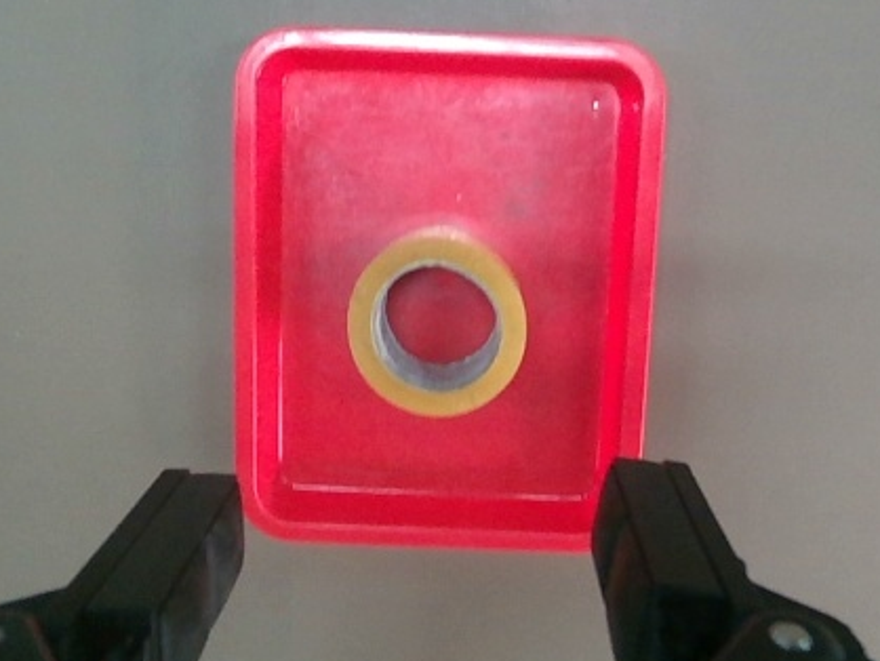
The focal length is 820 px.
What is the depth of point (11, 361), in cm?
55.6
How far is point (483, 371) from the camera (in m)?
0.514
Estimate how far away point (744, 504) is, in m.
0.563
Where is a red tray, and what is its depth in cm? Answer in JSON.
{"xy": [445, 226], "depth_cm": 54.3}
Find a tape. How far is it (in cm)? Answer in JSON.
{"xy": [413, 384], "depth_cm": 51.3}
